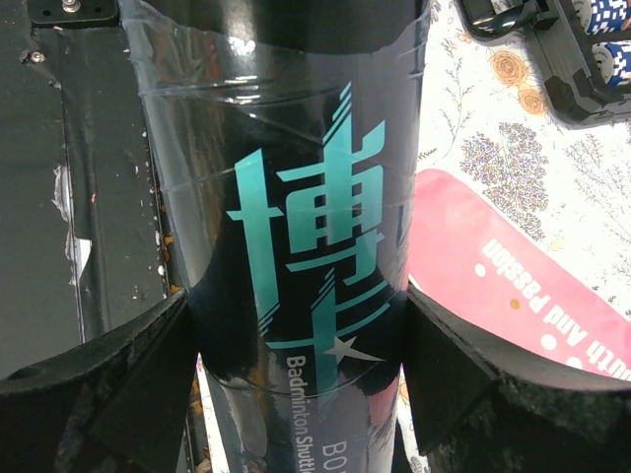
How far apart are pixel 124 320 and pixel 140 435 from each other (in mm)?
232

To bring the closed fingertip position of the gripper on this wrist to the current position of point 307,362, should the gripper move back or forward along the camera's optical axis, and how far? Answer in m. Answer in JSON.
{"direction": "back", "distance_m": 0.045}

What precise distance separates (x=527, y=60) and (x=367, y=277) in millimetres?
432

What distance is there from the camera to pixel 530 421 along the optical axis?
0.206 feet

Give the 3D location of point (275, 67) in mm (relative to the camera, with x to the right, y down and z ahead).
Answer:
(-7, -29, 72)

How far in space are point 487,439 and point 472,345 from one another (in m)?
0.019

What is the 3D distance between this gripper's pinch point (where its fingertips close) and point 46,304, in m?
0.234

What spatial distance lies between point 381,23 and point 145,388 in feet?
0.292

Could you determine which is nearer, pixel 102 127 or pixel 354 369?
pixel 354 369

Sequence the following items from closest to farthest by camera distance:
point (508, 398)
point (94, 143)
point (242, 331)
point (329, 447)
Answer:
1. point (508, 398)
2. point (242, 331)
3. point (329, 447)
4. point (94, 143)

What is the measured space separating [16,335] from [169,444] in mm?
241

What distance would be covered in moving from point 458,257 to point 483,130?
13.4 cm

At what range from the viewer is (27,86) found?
1.081ft

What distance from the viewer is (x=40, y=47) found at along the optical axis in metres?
0.339

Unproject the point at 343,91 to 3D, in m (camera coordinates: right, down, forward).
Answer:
(0.005, -0.026, 0.076)

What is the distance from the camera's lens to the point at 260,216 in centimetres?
8.5

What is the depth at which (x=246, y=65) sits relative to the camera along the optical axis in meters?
0.072

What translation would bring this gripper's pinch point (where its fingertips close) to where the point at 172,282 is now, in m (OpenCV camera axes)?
(-0.102, 0.014, 0.167)

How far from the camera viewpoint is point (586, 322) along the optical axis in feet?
1.142

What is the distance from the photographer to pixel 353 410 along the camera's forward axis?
11.8cm

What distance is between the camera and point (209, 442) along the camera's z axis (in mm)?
293

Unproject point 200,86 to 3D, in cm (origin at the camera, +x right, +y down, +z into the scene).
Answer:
(-2.0, -2.7, 7.5)

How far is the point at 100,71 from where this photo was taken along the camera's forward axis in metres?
0.346

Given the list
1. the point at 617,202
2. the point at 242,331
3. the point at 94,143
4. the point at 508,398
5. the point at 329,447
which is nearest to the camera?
the point at 508,398

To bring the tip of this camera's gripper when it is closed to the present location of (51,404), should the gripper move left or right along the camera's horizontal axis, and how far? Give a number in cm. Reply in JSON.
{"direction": "left", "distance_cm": 3.2}

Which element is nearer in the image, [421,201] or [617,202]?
[421,201]

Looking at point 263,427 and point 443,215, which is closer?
point 263,427
